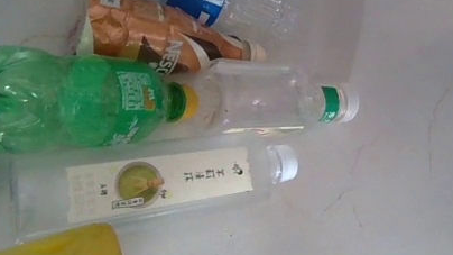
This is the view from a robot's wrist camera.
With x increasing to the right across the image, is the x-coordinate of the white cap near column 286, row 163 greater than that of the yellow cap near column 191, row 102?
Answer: Yes
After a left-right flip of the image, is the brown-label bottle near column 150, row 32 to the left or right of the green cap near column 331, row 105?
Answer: Right
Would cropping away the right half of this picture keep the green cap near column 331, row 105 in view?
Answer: No
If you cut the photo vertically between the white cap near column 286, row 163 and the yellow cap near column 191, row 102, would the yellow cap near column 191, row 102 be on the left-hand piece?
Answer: Yes
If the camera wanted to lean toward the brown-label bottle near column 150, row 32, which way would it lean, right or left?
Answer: Left
